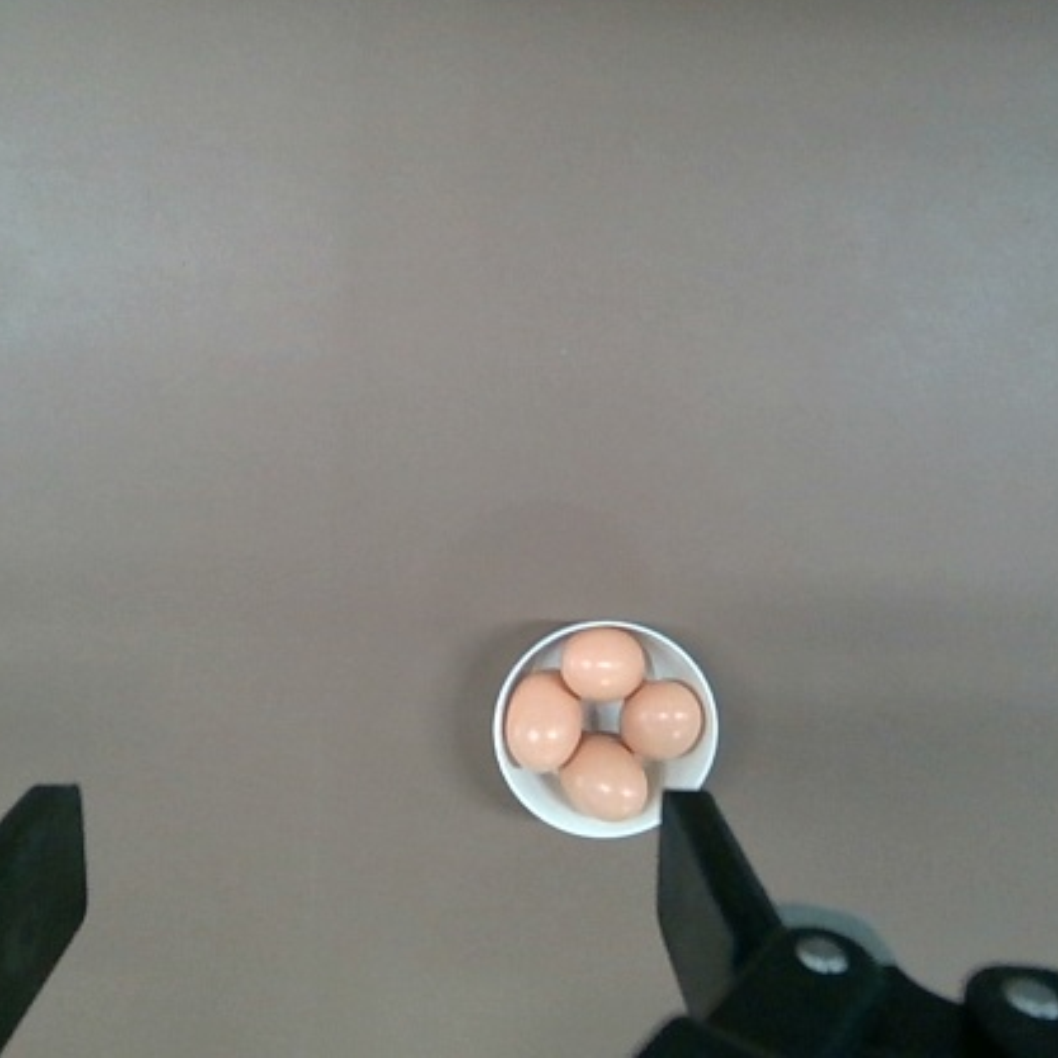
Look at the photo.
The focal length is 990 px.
[request] I'm curious how wide the orange-brown egg at <605, 780> is. No need to be exact.
[reply] about 0.04 meters
